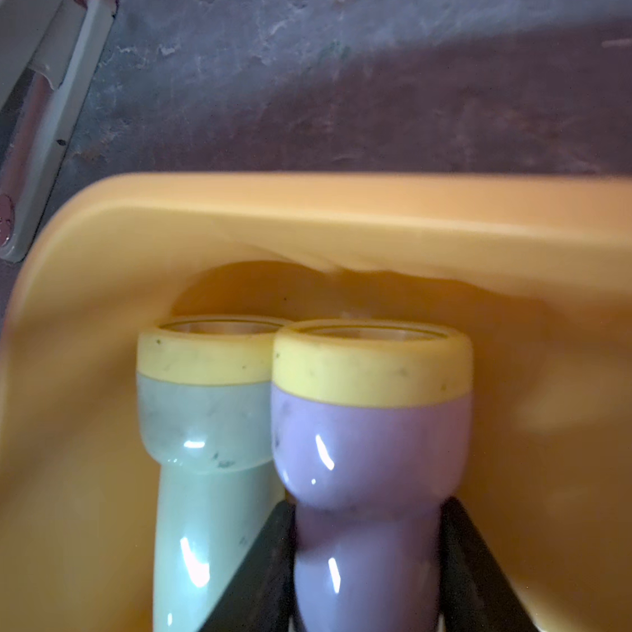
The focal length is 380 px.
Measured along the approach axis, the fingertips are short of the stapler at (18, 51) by 139 millimeters.
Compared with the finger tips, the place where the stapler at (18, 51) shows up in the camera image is higher.
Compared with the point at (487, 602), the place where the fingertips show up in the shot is higher.
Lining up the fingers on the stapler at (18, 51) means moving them 158 millimeters to the left and 110 millimeters up.
